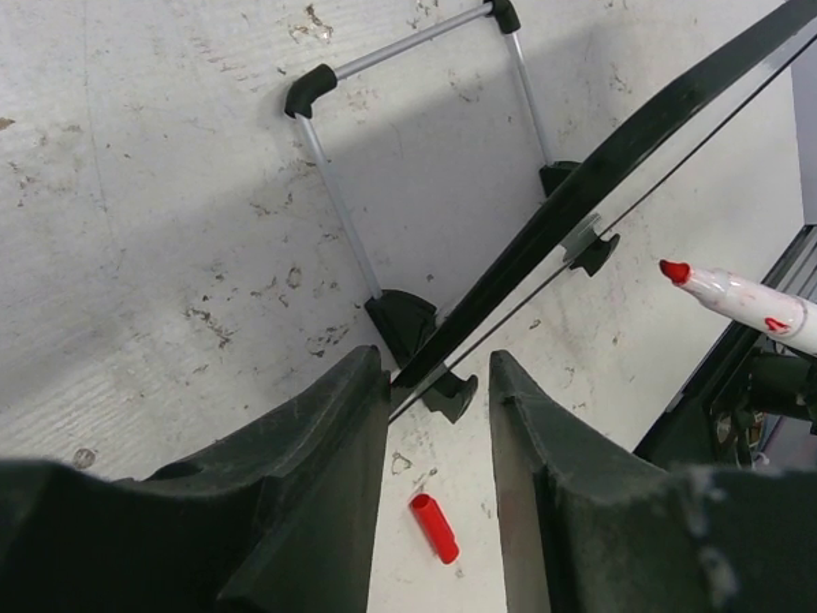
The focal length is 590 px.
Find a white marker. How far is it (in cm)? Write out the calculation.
Location: (793, 320)
Opposite edges: (795, 348), (813, 304)
Span in the image = sqrt((813 - 795)^2 + (348 - 304)^2) = 48 px
Actual span ≈ 1.0 cm
Distance from the camera = focal length * actual span / span in the image = 590 * 1.0 / 48 = 12.3 cm
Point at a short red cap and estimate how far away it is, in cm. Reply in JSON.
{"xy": [422, 504], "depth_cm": 30.3}
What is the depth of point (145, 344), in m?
0.210
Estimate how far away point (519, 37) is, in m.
0.336
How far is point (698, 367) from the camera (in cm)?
53.8
